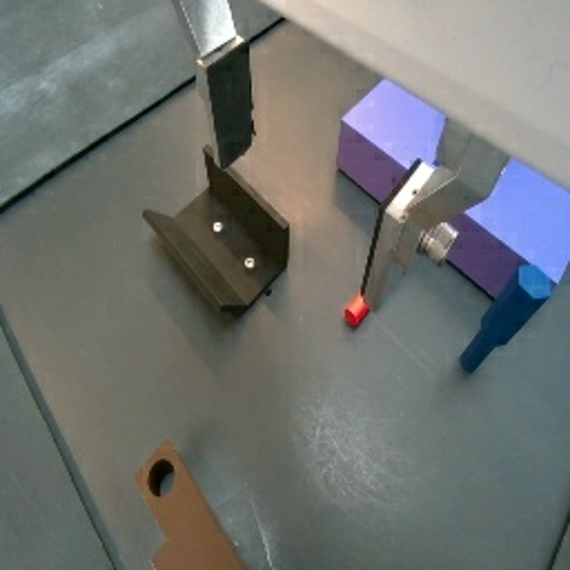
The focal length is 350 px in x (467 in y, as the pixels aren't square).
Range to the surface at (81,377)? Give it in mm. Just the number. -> 309
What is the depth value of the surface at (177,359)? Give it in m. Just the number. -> 0.32
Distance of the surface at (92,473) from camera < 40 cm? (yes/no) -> yes
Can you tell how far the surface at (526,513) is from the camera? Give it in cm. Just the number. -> 26
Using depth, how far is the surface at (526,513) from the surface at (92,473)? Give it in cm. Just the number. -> 34
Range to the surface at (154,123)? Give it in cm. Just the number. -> 46
